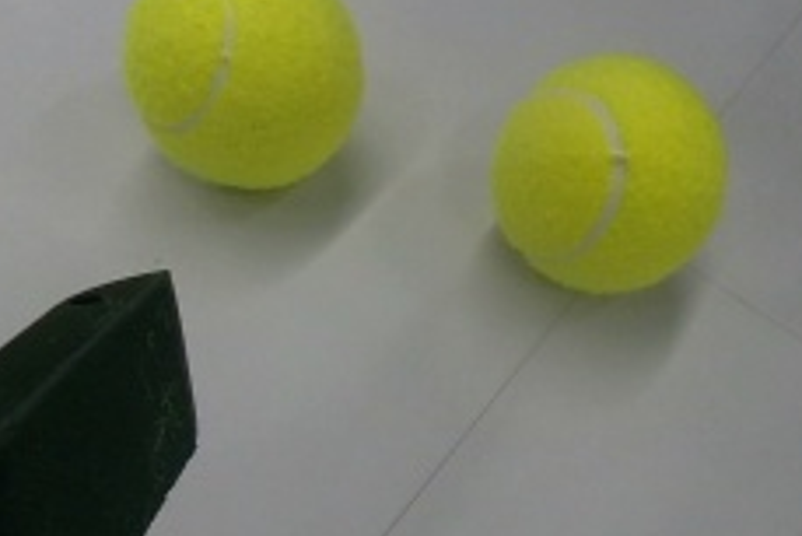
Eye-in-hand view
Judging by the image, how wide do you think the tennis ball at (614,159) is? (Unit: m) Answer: 0.063 m.
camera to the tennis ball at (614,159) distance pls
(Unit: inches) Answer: 7.5 in.
